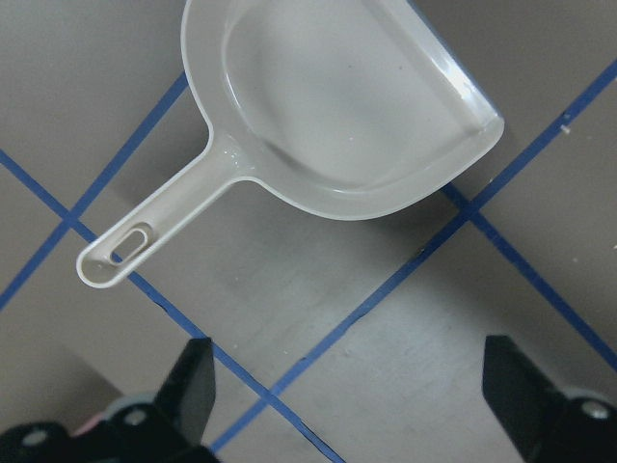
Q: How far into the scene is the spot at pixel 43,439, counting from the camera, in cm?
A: 8.8 cm
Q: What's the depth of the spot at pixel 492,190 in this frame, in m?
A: 0.361 m
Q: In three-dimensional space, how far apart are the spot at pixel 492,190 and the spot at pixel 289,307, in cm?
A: 19.3 cm
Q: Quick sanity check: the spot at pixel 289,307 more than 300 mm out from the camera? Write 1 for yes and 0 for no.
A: 1
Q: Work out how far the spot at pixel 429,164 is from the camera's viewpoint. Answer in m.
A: 0.356 m
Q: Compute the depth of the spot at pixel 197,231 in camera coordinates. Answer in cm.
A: 38.2 cm
